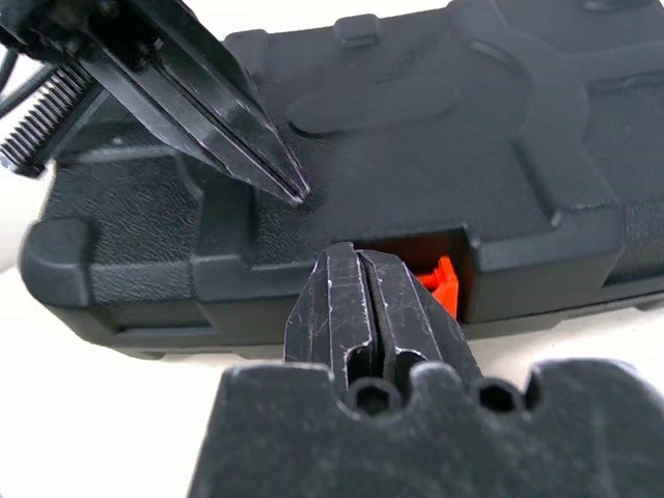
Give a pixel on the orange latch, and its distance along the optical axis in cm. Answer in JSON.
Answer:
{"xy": [444, 284], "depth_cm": 11.9}

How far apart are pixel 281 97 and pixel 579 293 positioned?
0.422 feet

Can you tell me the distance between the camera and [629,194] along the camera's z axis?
119 millimetres

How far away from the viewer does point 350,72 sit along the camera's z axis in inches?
6.83

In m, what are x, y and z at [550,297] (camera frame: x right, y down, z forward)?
(0.067, 0.016, 0.124)

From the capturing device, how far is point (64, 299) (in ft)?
0.41

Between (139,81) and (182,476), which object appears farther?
(182,476)

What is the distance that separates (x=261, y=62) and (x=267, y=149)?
8.2 centimetres

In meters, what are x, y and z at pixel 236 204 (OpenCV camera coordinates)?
(-0.029, -0.013, 0.130)

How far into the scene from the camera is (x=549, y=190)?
12.1 cm

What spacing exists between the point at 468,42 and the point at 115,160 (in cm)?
14.8

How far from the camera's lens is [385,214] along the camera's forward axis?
0.12m

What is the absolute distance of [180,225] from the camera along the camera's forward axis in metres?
0.13

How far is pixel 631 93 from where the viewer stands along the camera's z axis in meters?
0.14

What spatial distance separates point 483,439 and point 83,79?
0.15 m

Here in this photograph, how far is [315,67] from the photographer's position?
7.04 inches

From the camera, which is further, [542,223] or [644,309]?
[644,309]

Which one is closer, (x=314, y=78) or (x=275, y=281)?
(x=275, y=281)
